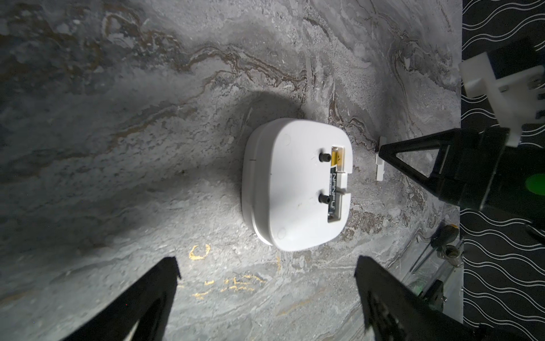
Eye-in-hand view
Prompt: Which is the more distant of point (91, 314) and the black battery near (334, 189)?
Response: the black battery near (334, 189)

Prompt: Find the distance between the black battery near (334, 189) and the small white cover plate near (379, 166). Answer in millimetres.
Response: 148 mm

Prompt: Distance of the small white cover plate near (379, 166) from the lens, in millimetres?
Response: 264 mm

